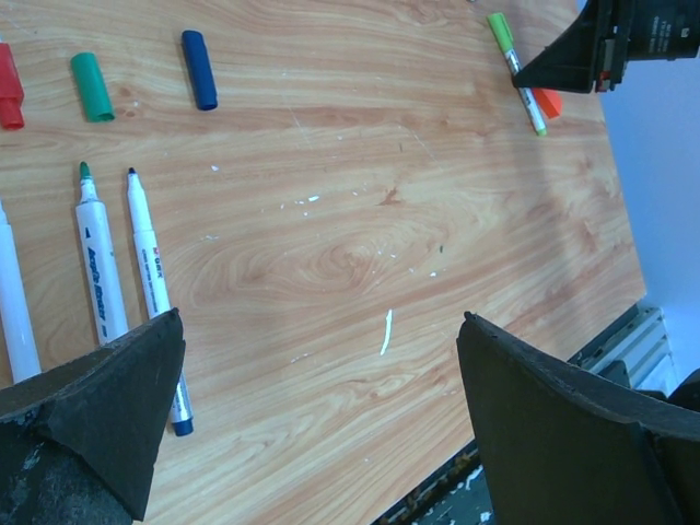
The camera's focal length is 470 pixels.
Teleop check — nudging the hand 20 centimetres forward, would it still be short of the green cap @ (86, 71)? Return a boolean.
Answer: false
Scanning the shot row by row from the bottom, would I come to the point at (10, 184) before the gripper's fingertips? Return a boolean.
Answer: false
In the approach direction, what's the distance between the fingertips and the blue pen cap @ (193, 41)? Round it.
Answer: about 18 centimetres
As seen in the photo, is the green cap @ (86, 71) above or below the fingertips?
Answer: above
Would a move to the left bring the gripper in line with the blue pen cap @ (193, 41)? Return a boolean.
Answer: true
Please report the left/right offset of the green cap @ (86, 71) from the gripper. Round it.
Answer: 11 centimetres left
